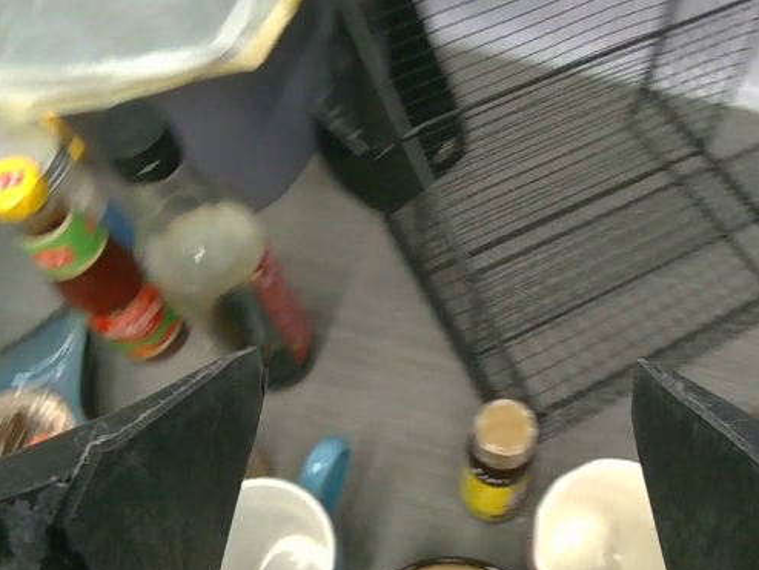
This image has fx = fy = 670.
Rotate this image 180 degrees: would the small bottle at 85,260 then appear lower than the black cap at 139,142?
No.

With col = int(2 * x / width), which index would the black cap at 139,142 get, column 0 or column 1?
Column 0.

